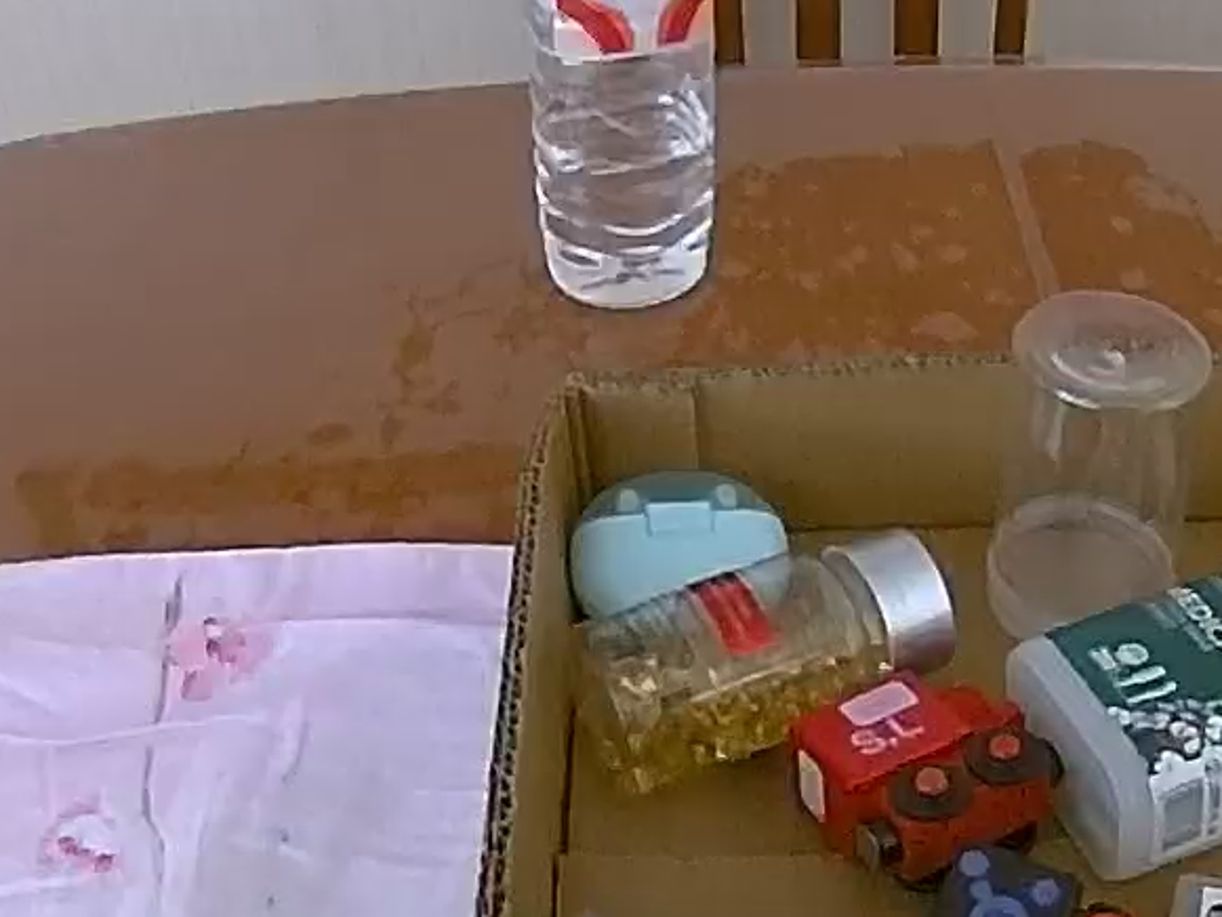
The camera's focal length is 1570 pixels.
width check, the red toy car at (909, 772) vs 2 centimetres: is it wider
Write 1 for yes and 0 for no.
1
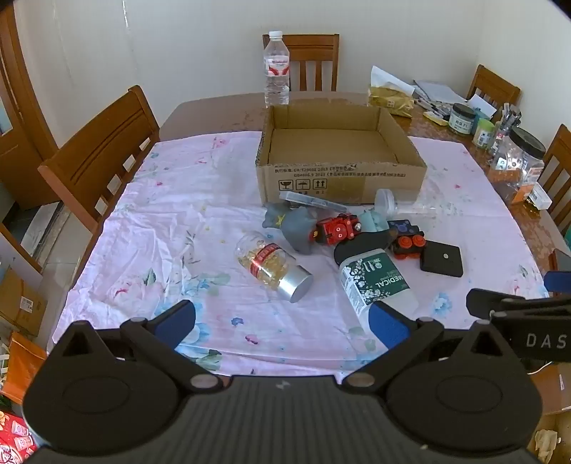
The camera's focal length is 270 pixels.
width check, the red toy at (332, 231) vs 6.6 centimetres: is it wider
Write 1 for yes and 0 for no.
0
